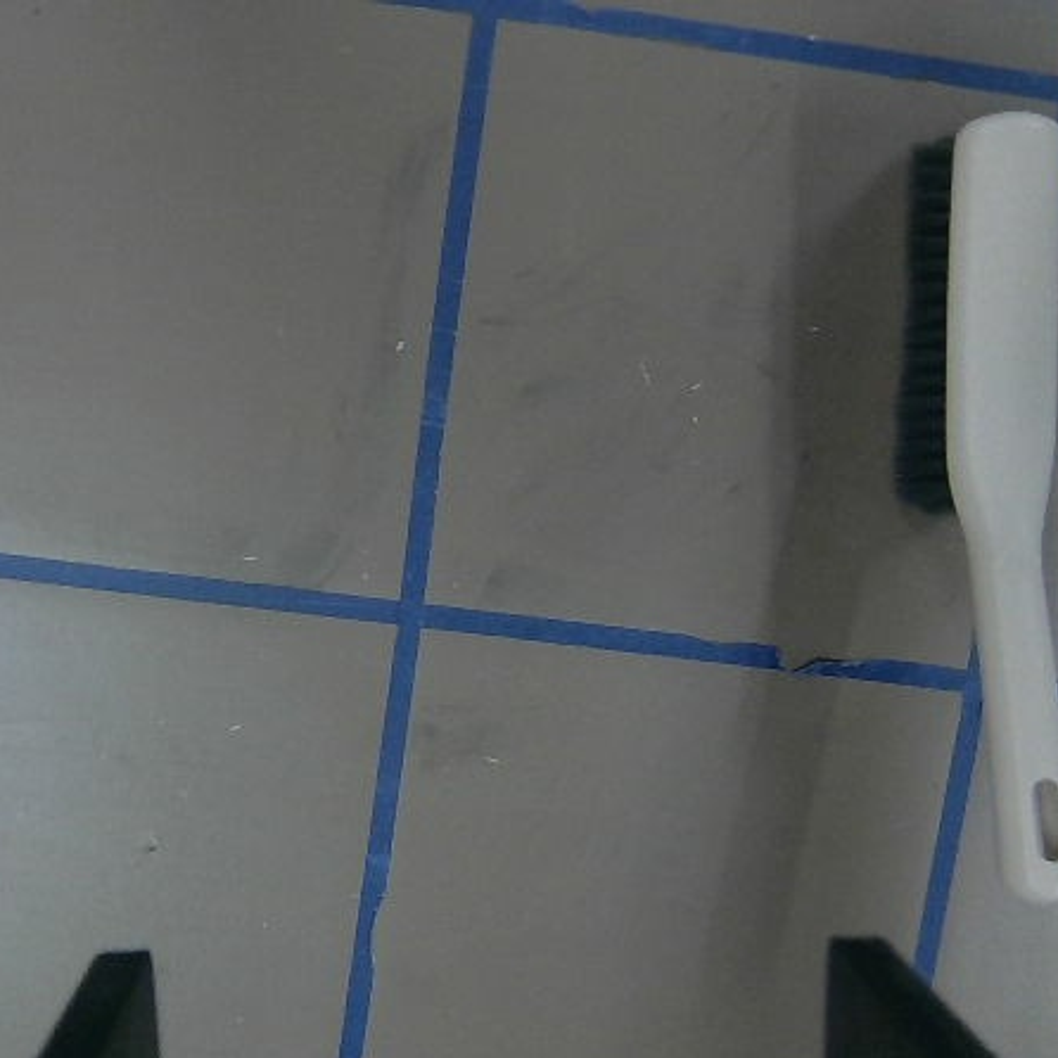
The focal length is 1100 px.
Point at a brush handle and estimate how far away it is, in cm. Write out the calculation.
Location: (1009, 155)
Endpoints: (1002, 115), (1017, 890)
Span in pixels = sqrt((1017 - 1002)^2 + (890 - 115)^2) = 775 px
Physical span: about 26.9 cm
Distance from the camera = focal length * physical span / span in pixels = 1100 * 26.9 / 775 = 38.2 cm
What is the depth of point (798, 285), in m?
0.438
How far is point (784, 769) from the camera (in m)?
0.461
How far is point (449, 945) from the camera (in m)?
0.463
